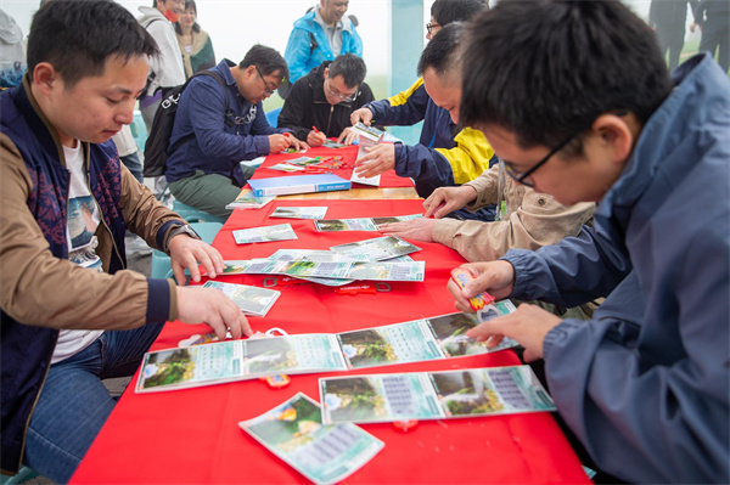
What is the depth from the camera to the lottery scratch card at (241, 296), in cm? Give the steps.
Edges: (203, 285), (278, 298)
Actual size parallel to the image plane ≈ 20.9 cm
Size in pixels = sqrt((278 - 203)^2 + (298 - 285)^2) = 76 px
Focal length ≈ 480 px
Depth = focal length * actual size / size in pixels = 480 * 20.9 / 76 = 132.0 cm
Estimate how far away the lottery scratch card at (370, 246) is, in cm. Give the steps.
Edges: (331, 250), (420, 249)
Actual size parallel to the image plane ≈ 30.7 cm
Size in pixels = sqrt((420 - 331)^2 + (250 - 249)^2) = 89 px
Depth = focal length * actual size / size in pixels = 480 * 30.7 / 89 = 165.6 cm
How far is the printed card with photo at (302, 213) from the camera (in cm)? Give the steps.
Edges: (271, 212), (326, 212)
Actual size parallel to the image plane ≈ 23.4 cm
Size in pixels = 326 - 271 = 55 px
Depth = focal length * actual size / size in pixels = 480 * 23.4 / 55 = 204.2 cm
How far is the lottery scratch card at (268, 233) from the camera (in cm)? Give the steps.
Edges: (233, 236), (294, 231)
Actual size parallel to the image plane ≈ 23.2 cm
Size in pixels = sqrt((294 - 233)^2 + (236 - 231)^2) = 61 px
Depth = focal length * actual size / size in pixels = 480 * 23.2 / 61 = 182.6 cm
